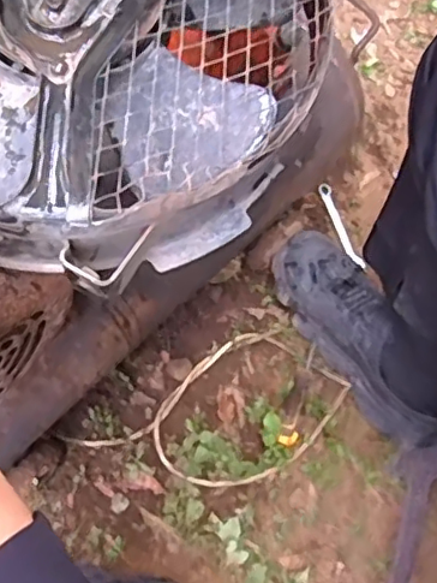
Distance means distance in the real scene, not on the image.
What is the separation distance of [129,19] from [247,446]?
1.974ft

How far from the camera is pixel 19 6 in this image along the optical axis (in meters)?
0.335

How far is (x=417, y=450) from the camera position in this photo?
84.0cm

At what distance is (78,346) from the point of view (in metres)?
0.615

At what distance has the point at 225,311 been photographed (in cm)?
89.9

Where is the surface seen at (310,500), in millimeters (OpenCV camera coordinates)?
(103, 238, 825)

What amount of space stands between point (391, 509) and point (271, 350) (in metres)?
0.224

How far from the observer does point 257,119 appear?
1.152ft

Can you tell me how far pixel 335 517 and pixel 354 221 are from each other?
1.291ft

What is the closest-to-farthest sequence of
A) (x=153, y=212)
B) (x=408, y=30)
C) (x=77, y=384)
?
1. (x=153, y=212)
2. (x=77, y=384)
3. (x=408, y=30)

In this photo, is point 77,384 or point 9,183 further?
point 77,384

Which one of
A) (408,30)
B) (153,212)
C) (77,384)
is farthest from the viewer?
(408,30)

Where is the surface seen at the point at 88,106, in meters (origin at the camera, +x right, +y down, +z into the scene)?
(-0.064, -0.091, 0.316)

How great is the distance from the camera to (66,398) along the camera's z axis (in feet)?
2.103

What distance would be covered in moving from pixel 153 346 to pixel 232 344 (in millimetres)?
101

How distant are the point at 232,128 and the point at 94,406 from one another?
1.819 feet

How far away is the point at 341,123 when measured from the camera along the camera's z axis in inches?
30.21

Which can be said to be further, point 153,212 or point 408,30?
point 408,30

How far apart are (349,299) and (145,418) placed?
29.0 cm

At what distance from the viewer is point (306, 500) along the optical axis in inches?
32.48

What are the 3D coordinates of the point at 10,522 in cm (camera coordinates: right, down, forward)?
(-7.9, 8.5, 25.6)

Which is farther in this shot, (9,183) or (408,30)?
(408,30)

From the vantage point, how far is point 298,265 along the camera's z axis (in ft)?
2.833
